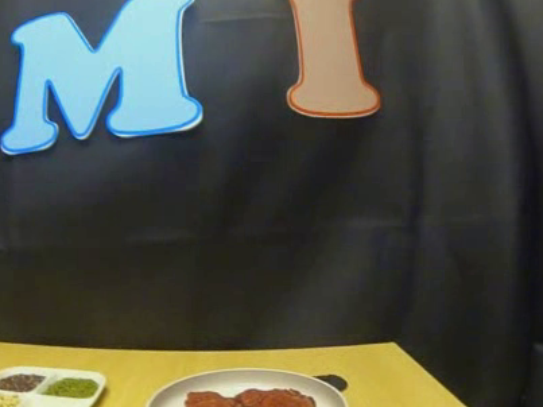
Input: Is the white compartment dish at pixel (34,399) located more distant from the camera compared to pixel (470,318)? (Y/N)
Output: N
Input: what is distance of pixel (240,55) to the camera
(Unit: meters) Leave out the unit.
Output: 0.668
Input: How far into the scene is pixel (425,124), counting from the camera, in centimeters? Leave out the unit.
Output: 68.4
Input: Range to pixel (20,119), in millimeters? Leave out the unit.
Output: 651
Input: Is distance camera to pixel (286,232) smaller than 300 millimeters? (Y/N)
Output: N
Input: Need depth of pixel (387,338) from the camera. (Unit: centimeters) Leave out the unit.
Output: 66.1
